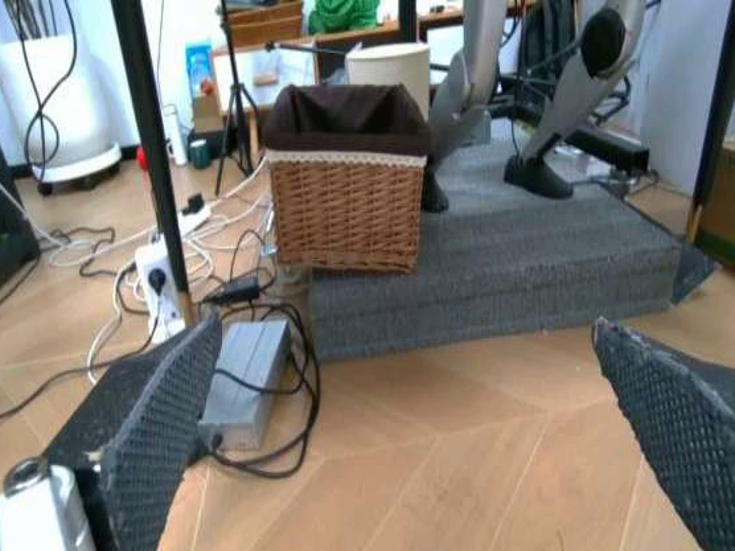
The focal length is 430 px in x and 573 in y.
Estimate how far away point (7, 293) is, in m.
1.30
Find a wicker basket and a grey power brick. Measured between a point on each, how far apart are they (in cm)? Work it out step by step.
Wicker basket: at (345, 205), depth ≈ 83.6 cm
Grey power brick: at (254, 350), depth ≈ 86.3 cm
Offset across the image ≈ 28.3 cm
Depth offset = 86.3 - 83.6 = 2.7 cm
Straight-line distance = √(offset across the image² + depth offset²) = √(28.3² + 2.7²) = 28.4 cm
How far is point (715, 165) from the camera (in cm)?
98.4
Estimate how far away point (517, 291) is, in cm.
87.6
